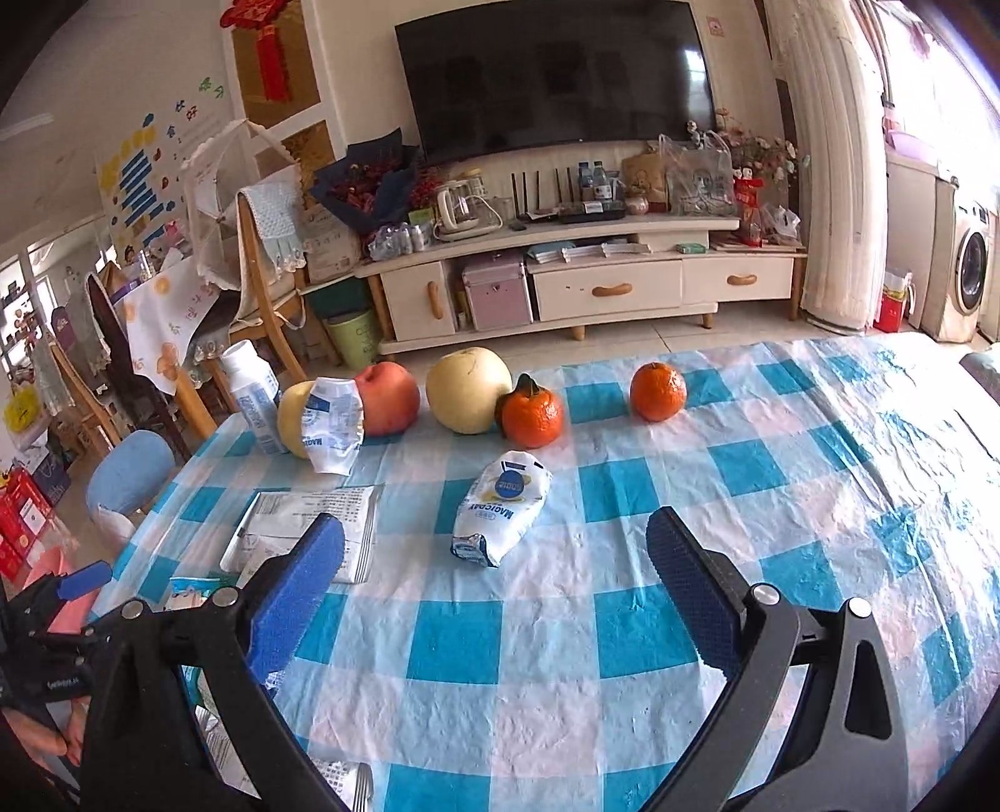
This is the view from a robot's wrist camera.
Tell me the move, in the camera's own directions (left/right, up/down, forward/back), that brings the crushed Magicday yogurt bottle seen at column 505, row 500 to where the apple seen at column 387, row 387 is. In centimetres, please. Count right and down and forward as positive.
(-11.0, -8.4, 9.5)

Does the fruit seen at column 529, row 415 measure more than 4 cm in width? (Y/N)
Y

Hey, the place where the crushed Magicday yogurt bottle seen at column 505, row 500 is: how would the fruit seen at column 529, row 415 have to move to get there, in the camera's left/right, up/down and forward/back? In centimetres, please. Count right and down and forward as positive.
(-2.1, 5.9, -4.9)

